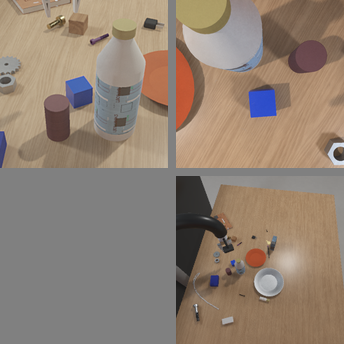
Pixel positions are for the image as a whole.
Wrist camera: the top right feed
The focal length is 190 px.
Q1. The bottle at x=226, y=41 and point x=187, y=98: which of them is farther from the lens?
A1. Point x=187, y=98

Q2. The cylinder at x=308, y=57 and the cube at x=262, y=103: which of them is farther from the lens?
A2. The cube

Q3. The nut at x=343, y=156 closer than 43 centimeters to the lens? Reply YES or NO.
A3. YES

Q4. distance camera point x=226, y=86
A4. 28.8 centimeters

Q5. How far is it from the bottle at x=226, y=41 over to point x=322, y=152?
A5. 23.8 centimeters

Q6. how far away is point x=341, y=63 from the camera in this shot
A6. 28.3 centimeters

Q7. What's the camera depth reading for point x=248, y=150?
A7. 29.0 centimeters

